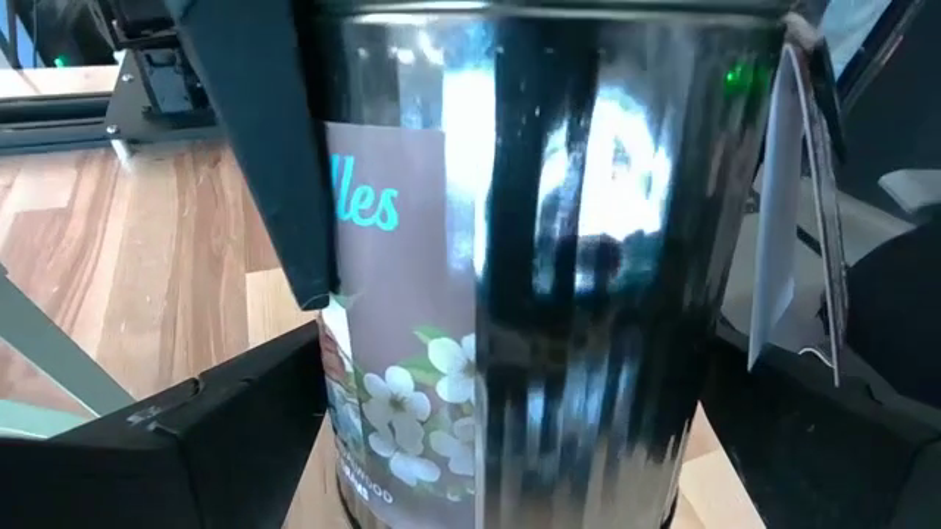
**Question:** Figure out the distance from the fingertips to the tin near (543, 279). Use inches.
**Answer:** 2.0 inches

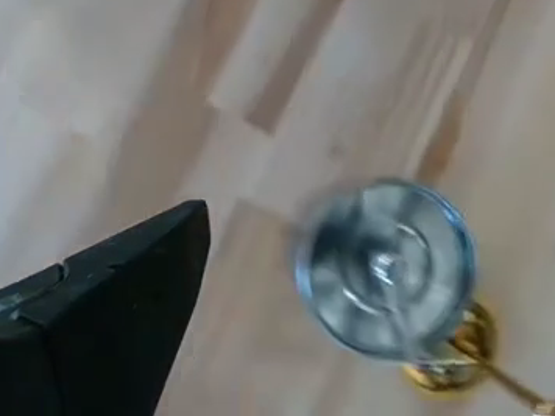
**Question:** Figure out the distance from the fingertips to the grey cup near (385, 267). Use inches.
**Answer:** 4.5 inches

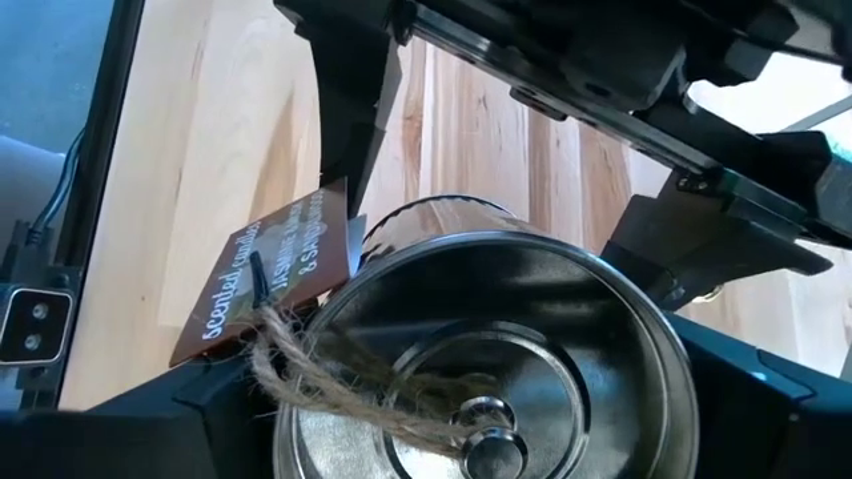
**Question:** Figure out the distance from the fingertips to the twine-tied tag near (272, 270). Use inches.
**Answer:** 2.0 inches

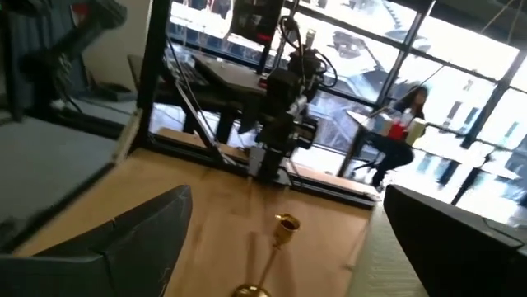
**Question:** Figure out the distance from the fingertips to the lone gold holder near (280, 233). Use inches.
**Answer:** 9.5 inches

